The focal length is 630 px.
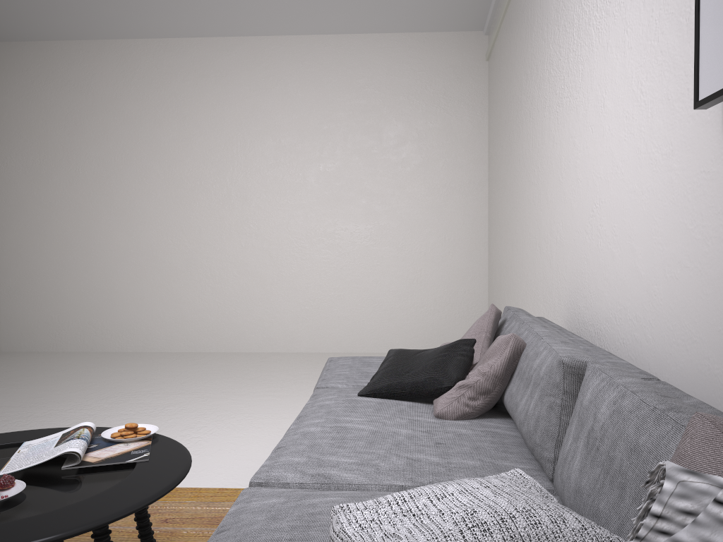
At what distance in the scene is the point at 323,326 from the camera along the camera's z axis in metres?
6.38

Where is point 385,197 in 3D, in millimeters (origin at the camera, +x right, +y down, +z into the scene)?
(-14, -751, 6310)

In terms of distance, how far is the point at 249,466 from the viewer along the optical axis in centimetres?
302

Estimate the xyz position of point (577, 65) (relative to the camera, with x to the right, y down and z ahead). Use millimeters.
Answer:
(841, -908, 2760)

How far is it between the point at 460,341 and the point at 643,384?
1278mm

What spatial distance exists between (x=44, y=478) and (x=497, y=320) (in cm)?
182

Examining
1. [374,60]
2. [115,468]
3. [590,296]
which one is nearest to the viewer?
[115,468]

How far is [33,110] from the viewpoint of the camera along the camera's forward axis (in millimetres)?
6462

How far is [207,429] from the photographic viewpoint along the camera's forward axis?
364 centimetres

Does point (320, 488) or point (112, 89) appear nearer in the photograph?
point (320, 488)

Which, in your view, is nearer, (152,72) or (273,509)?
(273,509)

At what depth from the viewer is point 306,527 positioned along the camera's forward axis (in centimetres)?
130

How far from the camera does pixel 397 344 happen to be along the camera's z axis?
20.8 feet

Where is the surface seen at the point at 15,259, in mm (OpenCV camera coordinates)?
(-3867, -129, 6525)

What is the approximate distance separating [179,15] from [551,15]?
3.84 m

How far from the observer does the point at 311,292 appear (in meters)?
6.38

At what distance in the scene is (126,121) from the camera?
6.42 meters

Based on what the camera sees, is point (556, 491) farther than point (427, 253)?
No

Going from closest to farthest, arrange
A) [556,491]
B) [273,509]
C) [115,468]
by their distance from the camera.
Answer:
1. [273,509]
2. [556,491]
3. [115,468]

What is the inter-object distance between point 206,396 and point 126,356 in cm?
218

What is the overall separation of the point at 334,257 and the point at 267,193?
3.10 ft

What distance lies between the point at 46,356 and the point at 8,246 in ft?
4.13

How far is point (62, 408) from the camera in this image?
4.14m
